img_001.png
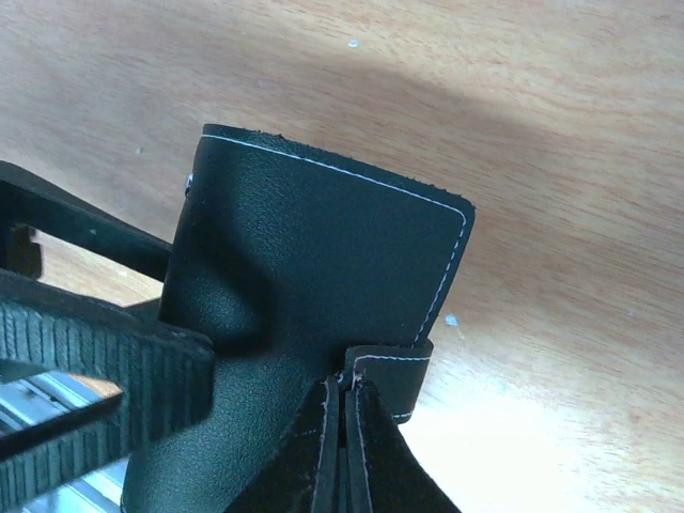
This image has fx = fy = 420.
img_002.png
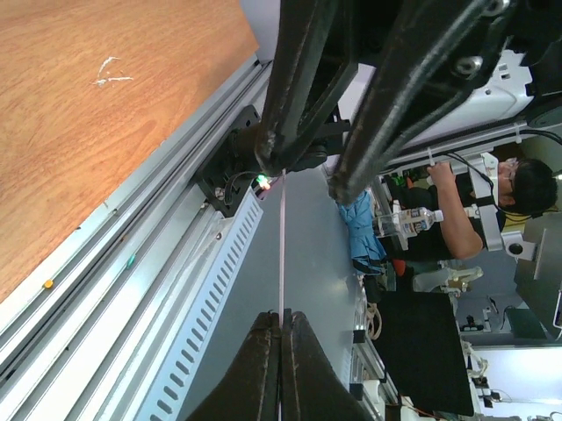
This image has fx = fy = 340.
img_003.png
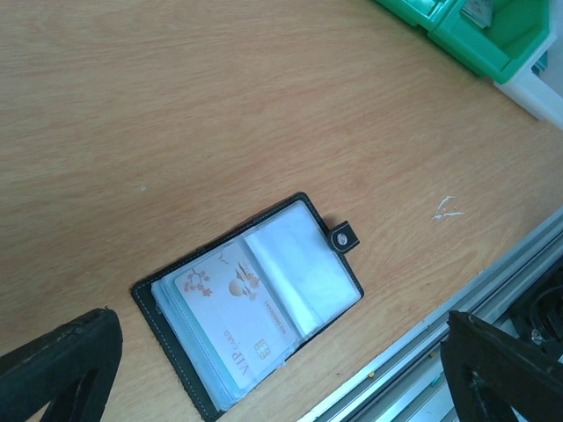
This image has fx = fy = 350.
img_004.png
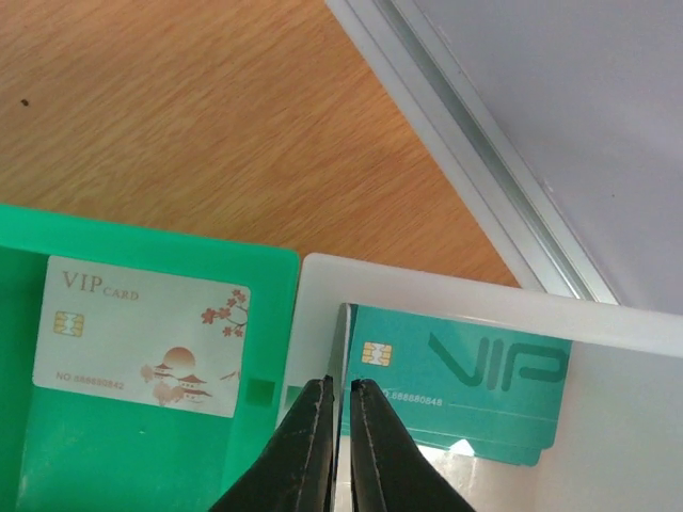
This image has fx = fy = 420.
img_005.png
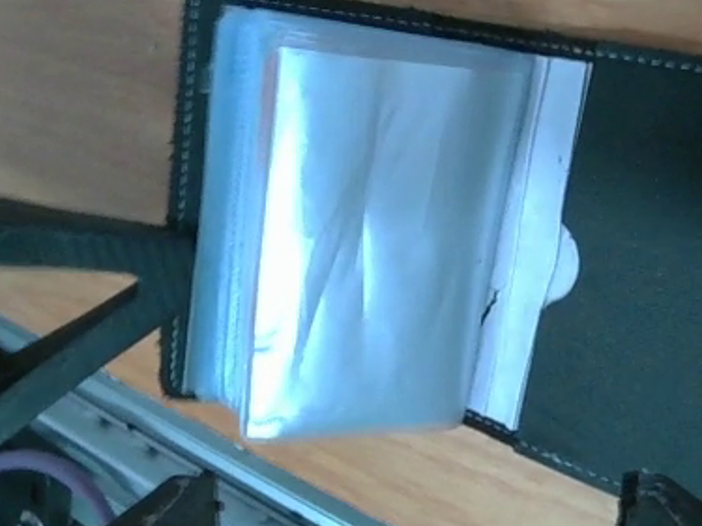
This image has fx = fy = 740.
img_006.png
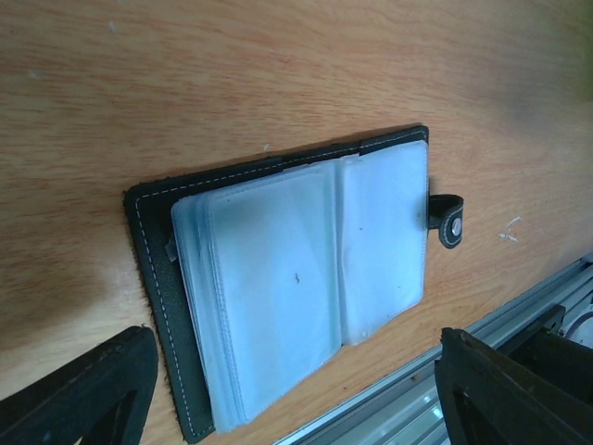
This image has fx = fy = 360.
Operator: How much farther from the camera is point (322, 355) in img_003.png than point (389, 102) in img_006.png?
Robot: 0.094 m.
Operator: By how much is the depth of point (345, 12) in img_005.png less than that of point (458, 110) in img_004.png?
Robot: 0.044 m.
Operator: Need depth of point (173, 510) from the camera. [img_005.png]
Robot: 0.078 m.
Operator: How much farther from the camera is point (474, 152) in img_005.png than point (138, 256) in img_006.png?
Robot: 0.057 m.
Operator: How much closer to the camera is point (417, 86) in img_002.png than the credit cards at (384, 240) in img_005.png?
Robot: 0.084 m.
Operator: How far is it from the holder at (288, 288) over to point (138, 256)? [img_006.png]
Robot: 0.059 m.
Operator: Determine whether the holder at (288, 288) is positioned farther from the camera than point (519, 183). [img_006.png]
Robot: Nope.
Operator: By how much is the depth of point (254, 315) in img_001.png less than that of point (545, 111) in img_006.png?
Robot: 0.209 m.
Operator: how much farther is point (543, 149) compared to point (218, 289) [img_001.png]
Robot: 0.059 m.
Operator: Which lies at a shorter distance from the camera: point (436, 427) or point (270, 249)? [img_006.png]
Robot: Point (270, 249).
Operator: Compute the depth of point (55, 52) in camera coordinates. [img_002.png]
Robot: 0.261 m.
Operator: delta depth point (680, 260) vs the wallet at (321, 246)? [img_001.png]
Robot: 0.050 m.
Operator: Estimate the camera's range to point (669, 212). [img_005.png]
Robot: 0.155 m.
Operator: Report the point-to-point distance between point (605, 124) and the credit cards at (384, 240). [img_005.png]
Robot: 0.056 m.
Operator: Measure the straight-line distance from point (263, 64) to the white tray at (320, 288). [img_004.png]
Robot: 0.120 m.
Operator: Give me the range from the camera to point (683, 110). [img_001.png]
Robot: 0.138 m.
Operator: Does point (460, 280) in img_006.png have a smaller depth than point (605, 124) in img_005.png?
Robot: Nope.
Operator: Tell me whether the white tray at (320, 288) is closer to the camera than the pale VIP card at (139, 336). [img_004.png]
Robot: Yep.
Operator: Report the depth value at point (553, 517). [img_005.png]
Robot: 0.192 m.
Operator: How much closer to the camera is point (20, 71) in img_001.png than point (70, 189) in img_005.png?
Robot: 0.059 m.
